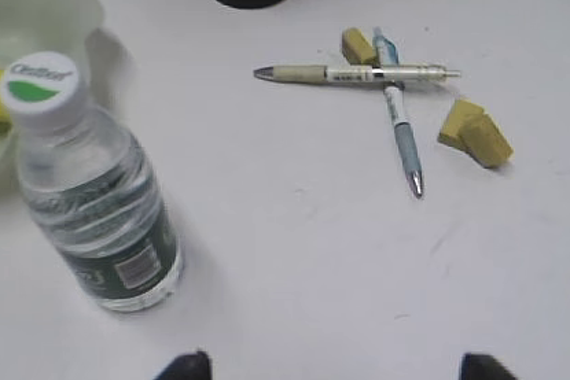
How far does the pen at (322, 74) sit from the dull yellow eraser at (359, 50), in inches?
1.2 inches
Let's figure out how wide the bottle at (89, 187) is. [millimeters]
55 millimeters
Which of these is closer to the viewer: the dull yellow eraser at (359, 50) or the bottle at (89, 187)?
the bottle
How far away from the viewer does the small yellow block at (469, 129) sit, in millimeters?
429 millimeters
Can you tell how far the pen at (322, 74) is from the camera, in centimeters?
46.9 centimeters
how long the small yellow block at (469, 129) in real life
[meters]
0.049 meters
